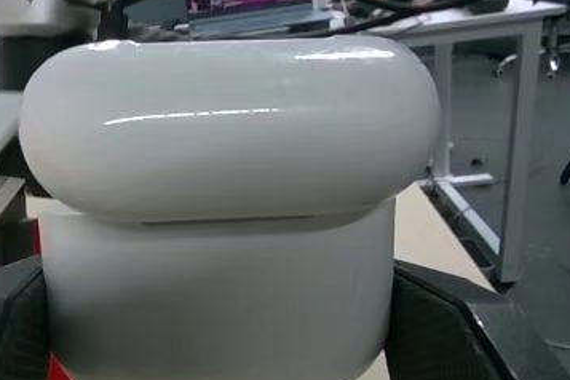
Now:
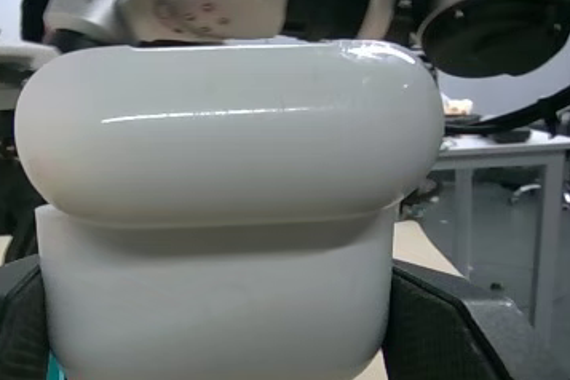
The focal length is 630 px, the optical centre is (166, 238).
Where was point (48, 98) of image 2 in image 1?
on the gripper
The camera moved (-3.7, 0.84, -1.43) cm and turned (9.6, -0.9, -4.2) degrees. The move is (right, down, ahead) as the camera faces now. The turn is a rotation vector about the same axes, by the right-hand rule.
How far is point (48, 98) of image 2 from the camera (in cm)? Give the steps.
Same point in image 1: it moves with the camera, so can't triangulate
Estimated depth ≈ 7.8 cm
